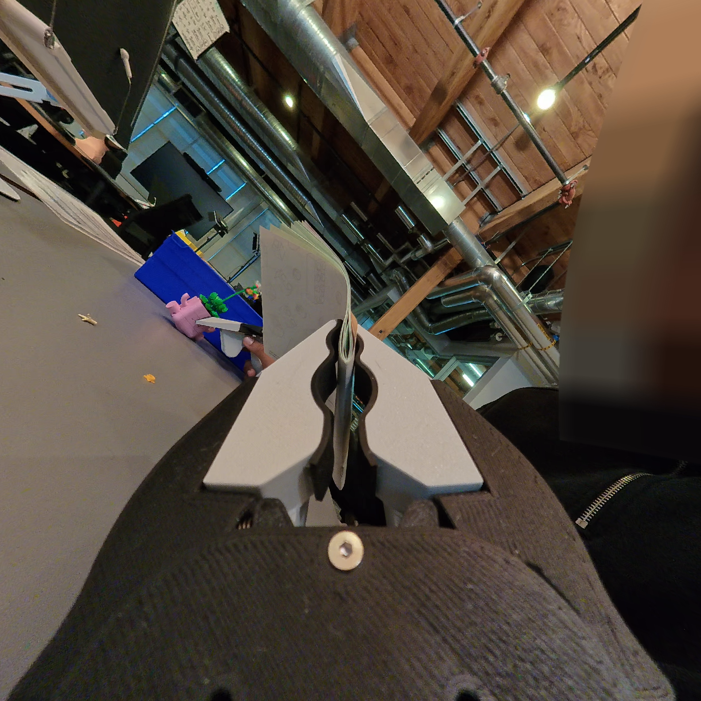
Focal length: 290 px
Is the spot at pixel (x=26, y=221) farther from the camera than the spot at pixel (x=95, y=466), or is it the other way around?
the spot at pixel (x=26, y=221)
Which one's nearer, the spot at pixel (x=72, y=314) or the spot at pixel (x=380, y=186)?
the spot at pixel (x=72, y=314)
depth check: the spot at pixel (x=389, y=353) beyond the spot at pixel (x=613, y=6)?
no
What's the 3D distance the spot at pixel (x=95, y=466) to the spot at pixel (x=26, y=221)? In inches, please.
approximately 13.6 in
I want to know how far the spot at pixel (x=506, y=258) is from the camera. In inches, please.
approximately 137.8 in
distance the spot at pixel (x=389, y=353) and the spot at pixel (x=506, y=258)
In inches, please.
approximately 157.9 in
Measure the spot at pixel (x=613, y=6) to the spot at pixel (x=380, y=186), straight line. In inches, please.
approximately 100.3 in
